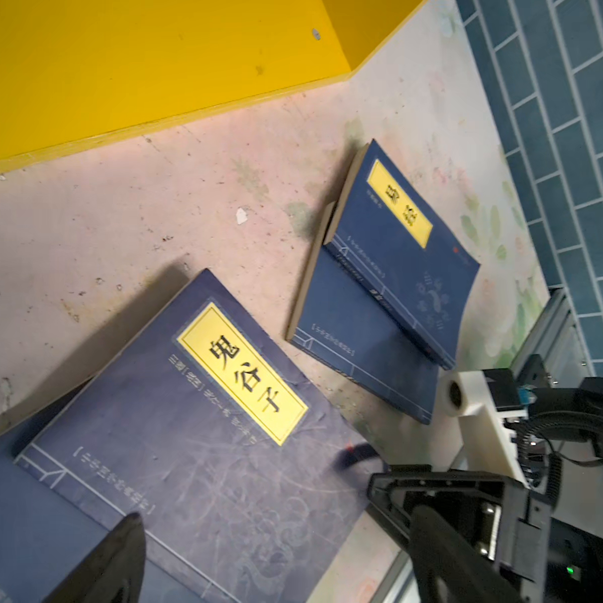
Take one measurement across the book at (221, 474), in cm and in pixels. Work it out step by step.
Actual span ≈ 18.2 cm
Edge pixels: (109, 364), (322, 574)
Span in pixels = √((322 - 109)² + (574 - 364)²) = 299 px
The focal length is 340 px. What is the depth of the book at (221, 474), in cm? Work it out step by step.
Distance = focal length × actual span / span in pixels = 340 × 18.2 / 299 = 20.7 cm
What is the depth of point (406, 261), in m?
0.318
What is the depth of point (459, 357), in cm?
39.8
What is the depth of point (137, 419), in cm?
17.7
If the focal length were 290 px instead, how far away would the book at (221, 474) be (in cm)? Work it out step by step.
Distance = focal length × actual span / span in pixels = 290 × 18.2 / 299 = 17.7 cm
